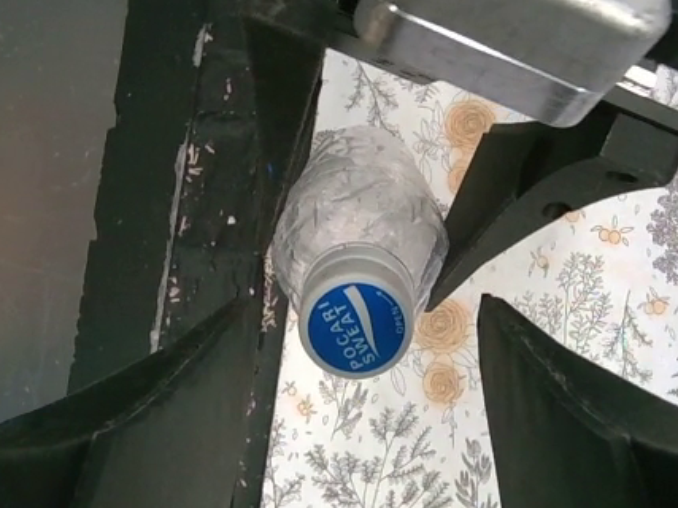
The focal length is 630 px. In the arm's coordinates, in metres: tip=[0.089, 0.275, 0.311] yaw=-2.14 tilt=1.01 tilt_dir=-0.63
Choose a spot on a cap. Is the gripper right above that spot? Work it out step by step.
Cap: at (358, 305)
Where the gripper would land: (366, 309)
Offset right in the picture ≈ -0.002 m
Offset up in the picture ≈ 0.001 m
Picture right, in the arm's axes = (cos(yaw), sin(yaw)) = (cos(-2.14), sin(-2.14)) = (-0.539, -0.842)
Picture up, in the arm's axes = (-sin(yaw), cos(yaw)) = (0.842, -0.539)
Move = offset right × picture right + offset up × picture up = -0.002 × (-0.539, -0.842) + 0.001 × (0.842, -0.539) = (0.002, 0.001) m
New position = tip + move = (0.089, 0.275) + (0.002, 0.001) = (0.091, 0.276) m
Distance to move = √(0.002² + 0.001²) = 0.002 m
Lined up (within 0.02 m)? 0.002 < 0.02, so yes
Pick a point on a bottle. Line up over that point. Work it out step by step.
Bottle: at (361, 238)
Where the gripper would land: (366, 309)
Offset right in the picture ≈ 0.000 m
Offset up in the picture ≈ 0.022 m
Picture right, in the arm's axes = (cos(yaw), sin(yaw)) = (cos(-2.14), sin(-2.14)) = (-0.539, -0.842)
Picture up, in the arm's axes = (-sin(yaw), cos(yaw)) = (0.842, -0.539)
Move = offset right × picture right + offset up × picture up = 0.000 × (-0.539, -0.842) + 0.022 × (0.842, -0.539) = (0.019, -0.012) m
New position = tip + move = (0.089, 0.275) + (0.019, -0.012) = (0.108, 0.263) m
Distance to move = √(0.019² + (-0.012)²) = 0.022 m
Already lined up (within 0.02 m)? 0.022 ≥ 0.02, so no
